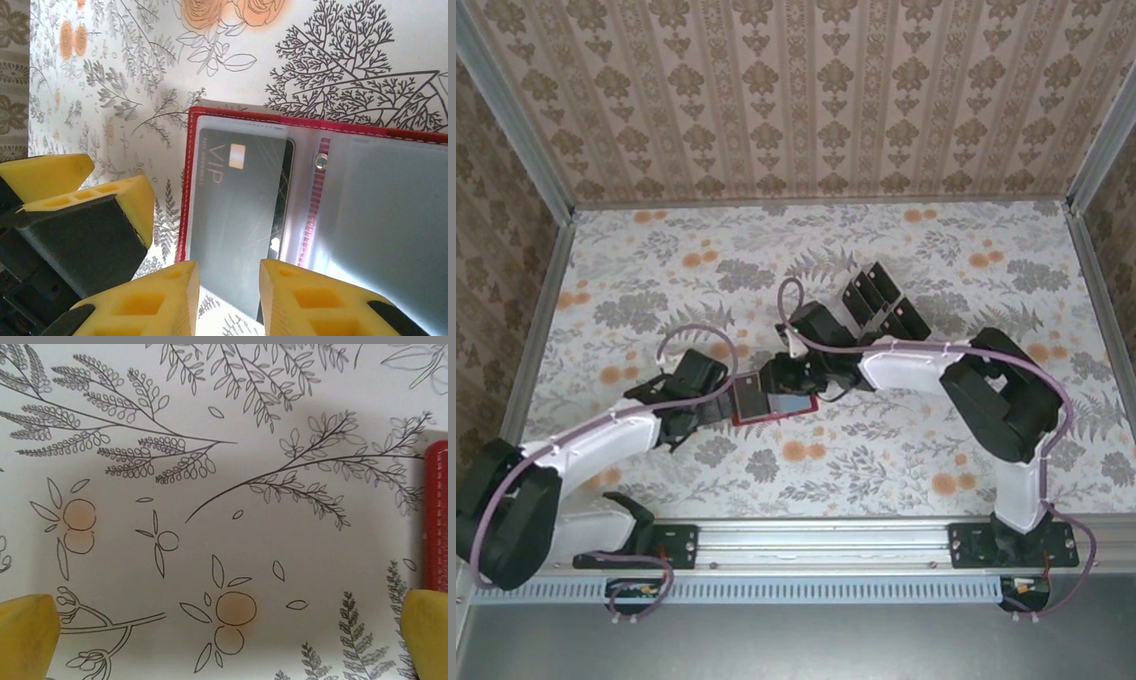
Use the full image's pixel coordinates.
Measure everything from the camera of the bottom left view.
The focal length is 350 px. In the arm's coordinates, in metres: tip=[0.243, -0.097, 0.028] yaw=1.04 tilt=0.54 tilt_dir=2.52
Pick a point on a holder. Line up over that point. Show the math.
Holder: pixel (447, 524)
Spot straight below the gripper: (228, 592)
Gap right in the image ≈ 0.067 m
Gap up in the image ≈ 0.021 m
Image right, in the arm's axes = (cos(yaw), sin(yaw)) = (cos(1.04), sin(1.04)) = (0.506, 0.862)
Image up, in the arm's axes = (-sin(yaw), cos(yaw)) = (-0.862, 0.506)
Move = gap right * image right + gap up * image up = 0.067 * (0.506, 0.862) + 0.021 * (-0.862, 0.506) = (0.016, 0.068) m
Target = tip + move = (0.243, -0.097) + (0.016, 0.068) = (0.259, -0.029) m
Length of the move = sqrt(0.016^2 + 0.068^2) = 0.070 m
Lined up already (within 0.02 m)? 0.070 >= 0.02, so no
